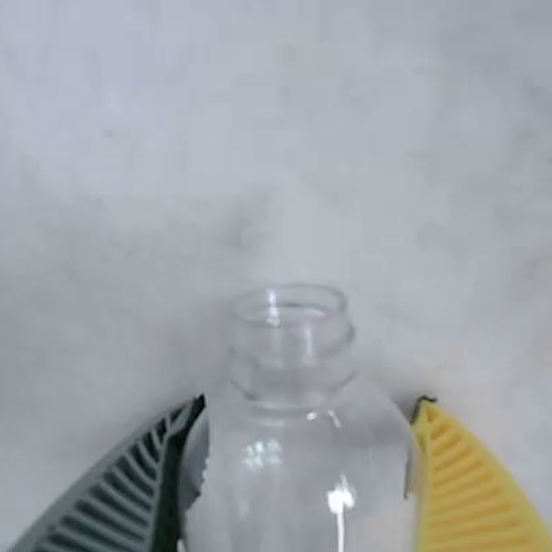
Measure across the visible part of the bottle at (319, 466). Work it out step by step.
Actual size ≈ 4.4 cm
Edges: (207, 464), (415, 469)
Size in the image = √((415 - 207)² + (469 - 464)²) = 208 px
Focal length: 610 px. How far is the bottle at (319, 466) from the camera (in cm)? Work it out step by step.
Distance from the camera = focal length · actual size / size in the image = 610 · 4.4 / 208 = 12.9 cm
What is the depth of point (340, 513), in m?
0.123
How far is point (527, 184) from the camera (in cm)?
10.9
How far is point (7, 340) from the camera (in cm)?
11.8
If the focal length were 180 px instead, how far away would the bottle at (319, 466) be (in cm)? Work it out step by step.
Distance from the camera = focal length · actual size / size in the image = 180 · 4.4 / 208 = 3.8 cm
